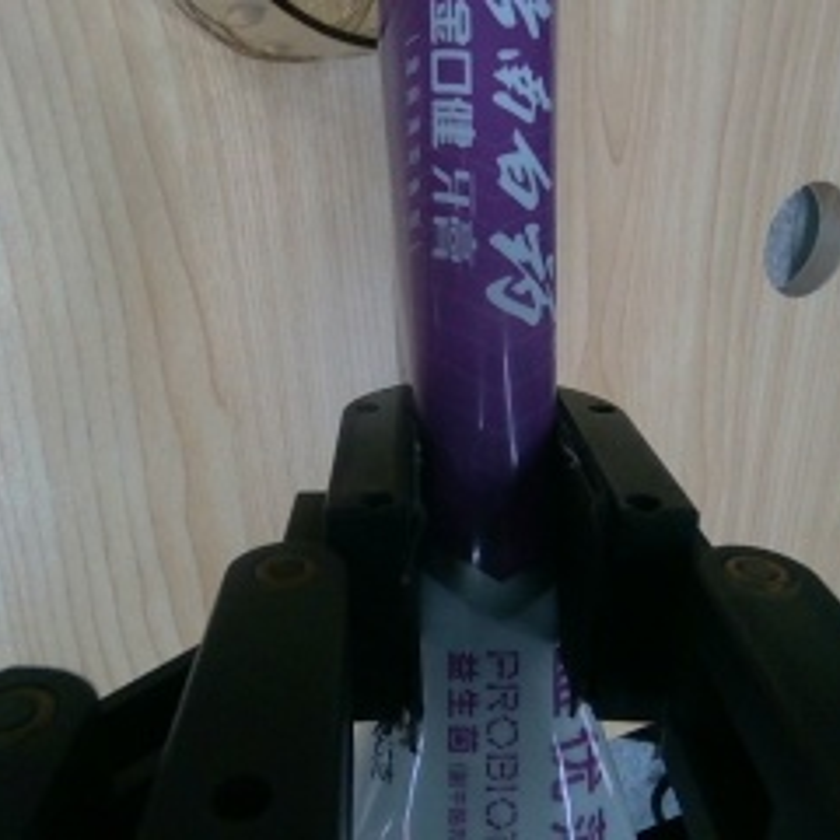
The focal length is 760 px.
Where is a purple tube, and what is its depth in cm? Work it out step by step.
Pixel: (467, 47)
Edge pixels: (404, 291), (554, 288)
Span in pixels = sqrt((554 - 404)^2 + (291 - 288)^2) = 150 px
Actual span: about 1.7 cm
Distance from the camera = focal length * actual span / span in pixels = 760 * 1.7 / 150 = 8.6 cm
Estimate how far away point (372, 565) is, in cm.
7.7
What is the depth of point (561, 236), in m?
0.286
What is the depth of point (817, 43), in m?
0.299
